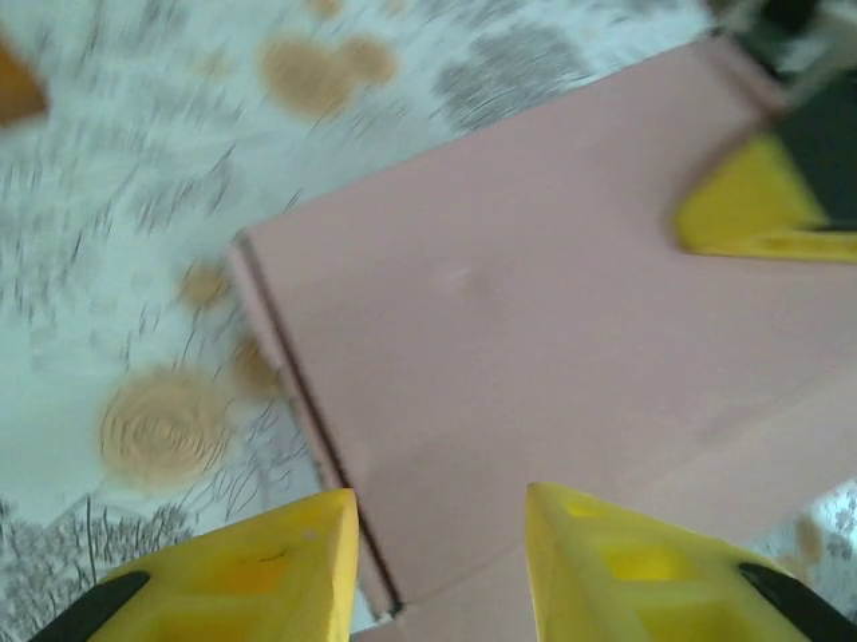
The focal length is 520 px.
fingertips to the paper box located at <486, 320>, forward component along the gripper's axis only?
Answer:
7.7 cm in the pointing direction.
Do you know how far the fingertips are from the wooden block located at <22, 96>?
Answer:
That's about 19.3 cm.
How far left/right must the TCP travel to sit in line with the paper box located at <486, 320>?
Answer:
Maybe 1.5 cm right.
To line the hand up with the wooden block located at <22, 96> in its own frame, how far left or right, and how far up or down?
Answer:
It's 13.9 cm left and 6.4 cm up.
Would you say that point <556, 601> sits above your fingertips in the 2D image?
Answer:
No.
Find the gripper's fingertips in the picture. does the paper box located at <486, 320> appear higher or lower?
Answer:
The paper box located at <486, 320> is higher in the picture.
